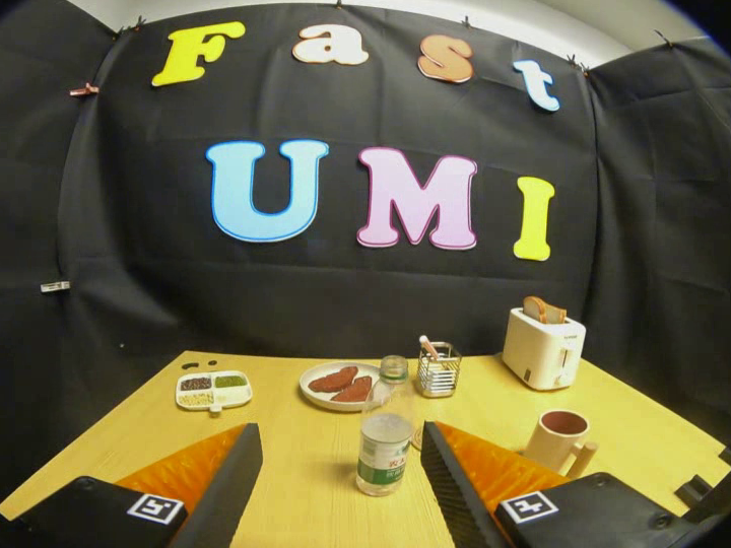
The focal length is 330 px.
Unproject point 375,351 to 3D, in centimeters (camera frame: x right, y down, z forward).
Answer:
(2.7, 23.9, 87.2)

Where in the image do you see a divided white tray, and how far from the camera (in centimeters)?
(212,389), 57.0 centimeters

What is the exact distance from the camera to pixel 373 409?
1.023 ft

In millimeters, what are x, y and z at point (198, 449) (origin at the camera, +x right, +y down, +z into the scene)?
(-67, 81, 104)

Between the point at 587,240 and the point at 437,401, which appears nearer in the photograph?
the point at 437,401

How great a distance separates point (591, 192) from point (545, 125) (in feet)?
1.063

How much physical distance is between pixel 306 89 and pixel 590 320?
130.6 centimetres

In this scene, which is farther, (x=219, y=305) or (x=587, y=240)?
(x=587, y=240)

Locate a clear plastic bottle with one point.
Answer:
(386, 427)

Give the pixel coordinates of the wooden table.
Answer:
(320, 544)

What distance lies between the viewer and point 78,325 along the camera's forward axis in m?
0.655

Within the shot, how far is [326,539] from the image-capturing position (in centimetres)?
23.7

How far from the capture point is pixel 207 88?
0.711 metres

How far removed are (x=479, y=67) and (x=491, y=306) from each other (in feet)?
2.974

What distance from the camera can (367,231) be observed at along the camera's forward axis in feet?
2.741

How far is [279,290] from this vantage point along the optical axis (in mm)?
814

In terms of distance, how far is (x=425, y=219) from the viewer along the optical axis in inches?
33.91

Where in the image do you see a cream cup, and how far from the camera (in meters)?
(559, 440), 0.309 meters

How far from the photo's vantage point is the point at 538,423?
1.111 feet

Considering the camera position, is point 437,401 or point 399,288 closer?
point 437,401

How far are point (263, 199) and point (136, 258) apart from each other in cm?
39.1

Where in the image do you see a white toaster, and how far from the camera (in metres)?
[543,346], 0.609 metres

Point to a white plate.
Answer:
(340, 386)
